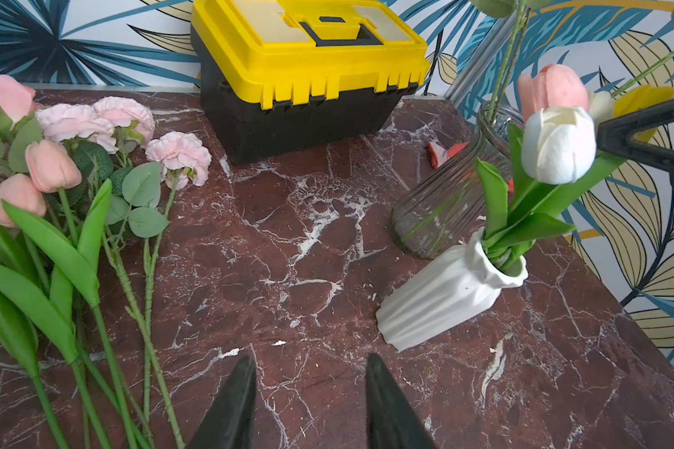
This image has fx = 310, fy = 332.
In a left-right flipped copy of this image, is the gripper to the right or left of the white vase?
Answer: Right
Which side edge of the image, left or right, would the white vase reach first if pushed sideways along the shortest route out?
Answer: Right
